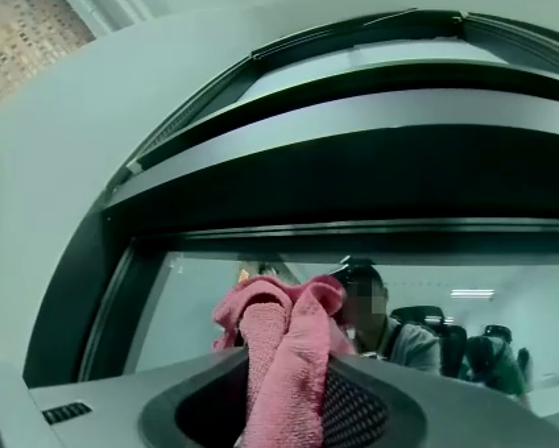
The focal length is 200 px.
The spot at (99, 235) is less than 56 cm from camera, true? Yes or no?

yes

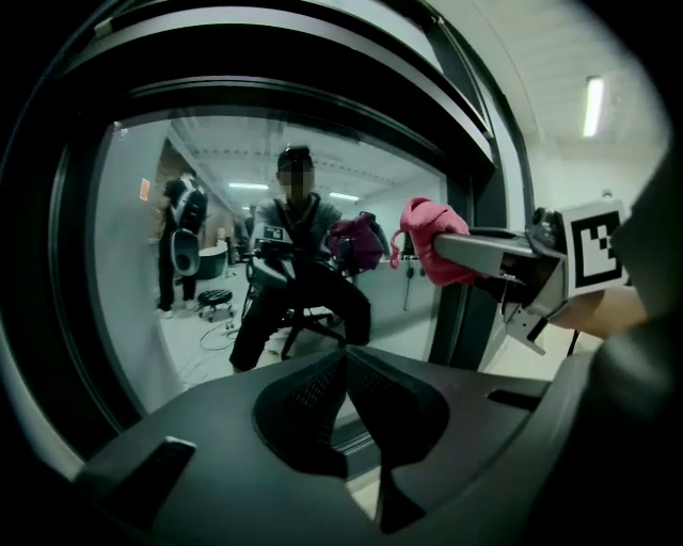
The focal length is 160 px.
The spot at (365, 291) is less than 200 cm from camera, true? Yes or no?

yes

